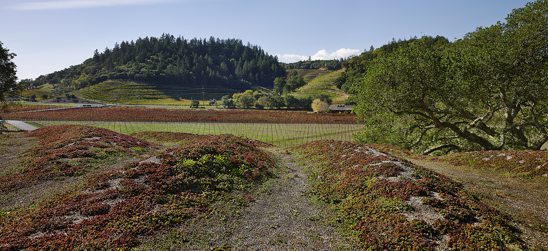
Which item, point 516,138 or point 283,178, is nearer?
point 283,178

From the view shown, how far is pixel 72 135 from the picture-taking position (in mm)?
22517

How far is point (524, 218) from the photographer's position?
30.9ft

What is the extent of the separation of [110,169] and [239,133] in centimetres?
2630

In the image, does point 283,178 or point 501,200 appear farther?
point 283,178

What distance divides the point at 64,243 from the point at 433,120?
85.8ft

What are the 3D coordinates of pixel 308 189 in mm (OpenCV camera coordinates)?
(1880, 3564, 13776)

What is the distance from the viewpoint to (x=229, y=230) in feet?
29.5

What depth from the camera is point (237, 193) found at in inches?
490

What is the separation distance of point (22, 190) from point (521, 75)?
30371 millimetres

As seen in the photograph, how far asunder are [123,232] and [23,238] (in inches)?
108

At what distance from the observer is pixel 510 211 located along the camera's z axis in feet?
33.2

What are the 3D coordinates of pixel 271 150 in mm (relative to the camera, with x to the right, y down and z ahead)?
(-312, 2652, 26386)

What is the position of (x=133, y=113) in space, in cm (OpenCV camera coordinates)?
(-3385, -294, 5954)

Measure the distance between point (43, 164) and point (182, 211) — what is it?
1155 cm

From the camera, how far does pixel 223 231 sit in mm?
8905

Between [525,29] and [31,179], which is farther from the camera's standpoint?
[525,29]

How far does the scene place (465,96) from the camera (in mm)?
20385

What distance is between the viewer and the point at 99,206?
30.7 feet

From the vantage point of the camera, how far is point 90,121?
48.6m

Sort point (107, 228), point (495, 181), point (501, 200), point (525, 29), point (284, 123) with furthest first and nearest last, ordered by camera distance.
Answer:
point (284, 123)
point (525, 29)
point (495, 181)
point (501, 200)
point (107, 228)

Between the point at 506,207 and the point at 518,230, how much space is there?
2.39m

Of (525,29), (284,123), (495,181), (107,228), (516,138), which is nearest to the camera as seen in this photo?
(107,228)
